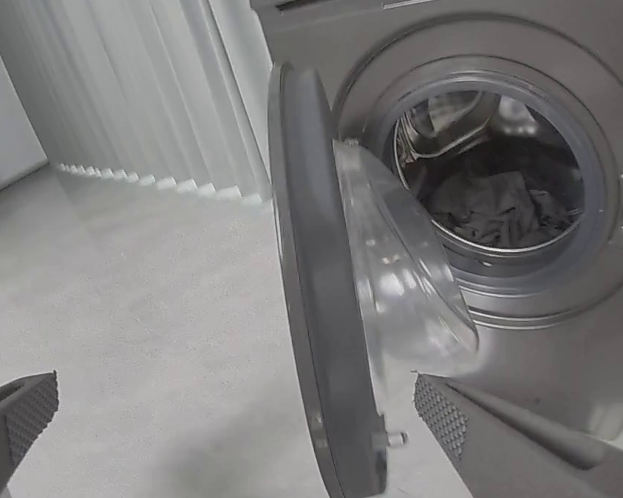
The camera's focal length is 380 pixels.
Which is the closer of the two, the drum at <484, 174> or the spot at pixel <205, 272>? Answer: the drum at <484, 174>
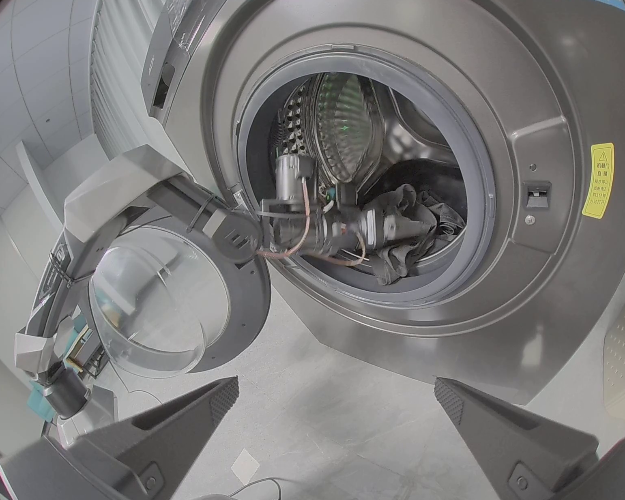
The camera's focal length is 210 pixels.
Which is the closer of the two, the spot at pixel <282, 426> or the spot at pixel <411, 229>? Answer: the spot at pixel <411, 229>
